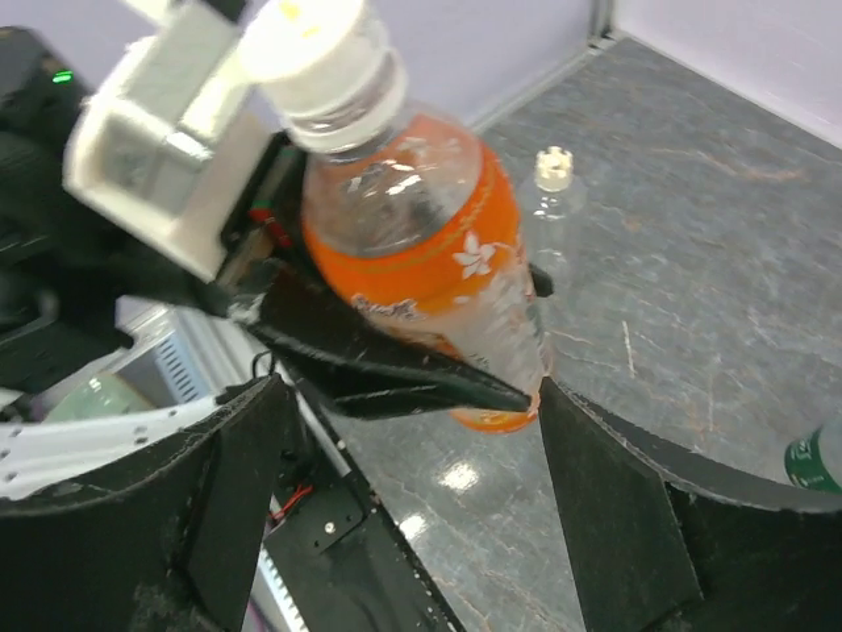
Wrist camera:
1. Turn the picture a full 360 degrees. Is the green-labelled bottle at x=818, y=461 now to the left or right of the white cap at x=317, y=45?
Right.
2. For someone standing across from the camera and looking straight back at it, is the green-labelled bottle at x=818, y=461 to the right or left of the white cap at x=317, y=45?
Left.
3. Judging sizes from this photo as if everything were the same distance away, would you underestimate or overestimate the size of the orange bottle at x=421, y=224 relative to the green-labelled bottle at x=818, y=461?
Overestimate.
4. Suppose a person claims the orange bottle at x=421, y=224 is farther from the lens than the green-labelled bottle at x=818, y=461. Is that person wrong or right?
Wrong.
